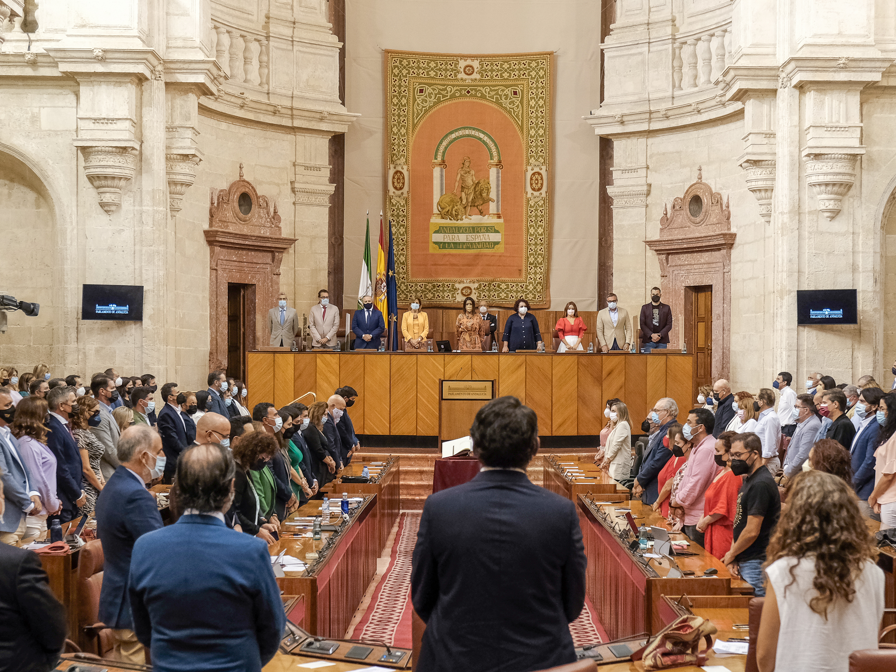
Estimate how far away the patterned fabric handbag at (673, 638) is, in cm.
386.1
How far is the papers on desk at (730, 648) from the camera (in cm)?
407.0
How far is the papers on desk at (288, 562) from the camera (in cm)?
548.0
